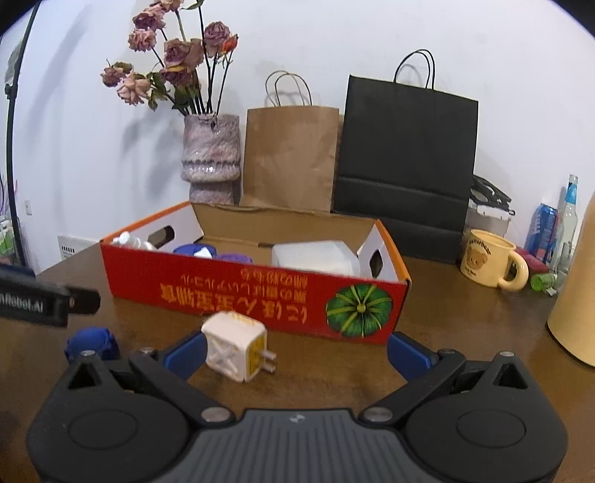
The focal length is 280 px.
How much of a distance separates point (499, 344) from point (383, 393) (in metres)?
0.18

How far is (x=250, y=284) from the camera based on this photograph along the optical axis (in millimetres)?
241

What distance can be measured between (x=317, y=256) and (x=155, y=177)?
2.075 ft

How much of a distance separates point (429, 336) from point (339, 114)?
1.504 ft

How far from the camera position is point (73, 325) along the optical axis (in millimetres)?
220

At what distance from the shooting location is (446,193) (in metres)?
0.43

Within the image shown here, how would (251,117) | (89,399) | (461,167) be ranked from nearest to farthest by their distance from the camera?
(89,399)
(461,167)
(251,117)

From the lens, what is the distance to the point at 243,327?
200 millimetres

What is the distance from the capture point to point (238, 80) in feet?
1.75

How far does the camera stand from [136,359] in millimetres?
77

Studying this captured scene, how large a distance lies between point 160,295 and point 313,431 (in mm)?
261

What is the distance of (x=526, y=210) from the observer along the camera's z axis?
49.3cm

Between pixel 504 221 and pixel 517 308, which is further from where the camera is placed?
pixel 504 221

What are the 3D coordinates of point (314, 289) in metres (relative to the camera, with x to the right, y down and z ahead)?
(0.014, 0.018, 0.234)

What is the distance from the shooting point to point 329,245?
304 millimetres

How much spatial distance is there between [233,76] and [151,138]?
29.3 centimetres

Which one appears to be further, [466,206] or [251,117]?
[251,117]

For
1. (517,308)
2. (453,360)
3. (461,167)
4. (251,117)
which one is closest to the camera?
(453,360)

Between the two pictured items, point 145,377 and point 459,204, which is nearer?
point 145,377

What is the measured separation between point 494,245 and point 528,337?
6.70 inches

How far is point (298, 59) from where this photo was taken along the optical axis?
1.601 ft

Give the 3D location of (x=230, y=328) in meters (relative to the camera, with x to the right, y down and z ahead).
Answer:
(-0.050, 0.044, 0.197)

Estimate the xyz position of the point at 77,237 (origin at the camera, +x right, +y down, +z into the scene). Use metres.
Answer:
(-0.905, -0.128, 0.861)
